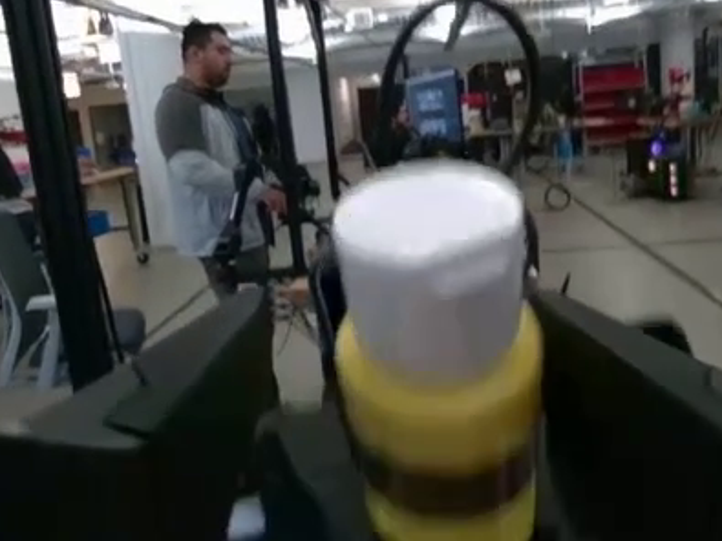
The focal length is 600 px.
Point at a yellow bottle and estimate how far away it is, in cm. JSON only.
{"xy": [437, 348], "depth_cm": 7.8}
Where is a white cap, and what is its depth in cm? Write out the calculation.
Position in the image: (430, 227)
Opposite edges: (342, 273), (523, 273)
Apparent size = 523 - 342 = 181 px
Physical size ≈ 2.4 cm
Depth = focal length * physical size / apparent size = 600 * 2.4 / 181 = 8.0 cm
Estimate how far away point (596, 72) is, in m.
6.092
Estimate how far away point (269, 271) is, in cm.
206.6
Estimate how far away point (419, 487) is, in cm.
9.0
